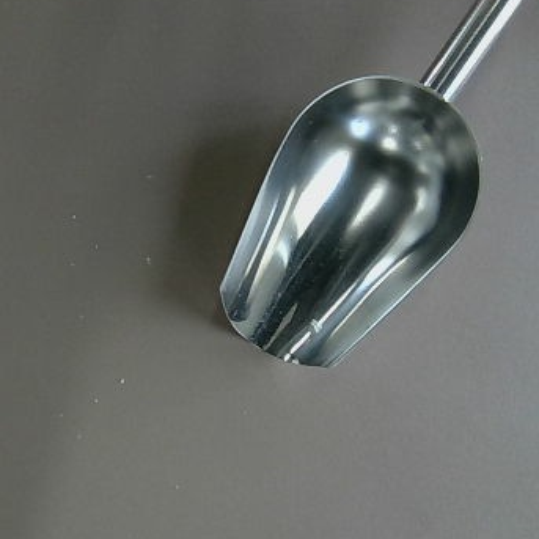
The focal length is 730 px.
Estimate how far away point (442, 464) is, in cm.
38.2
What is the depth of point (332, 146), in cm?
35.1
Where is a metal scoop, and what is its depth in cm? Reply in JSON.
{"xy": [366, 200], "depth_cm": 35.8}
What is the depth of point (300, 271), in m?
0.359
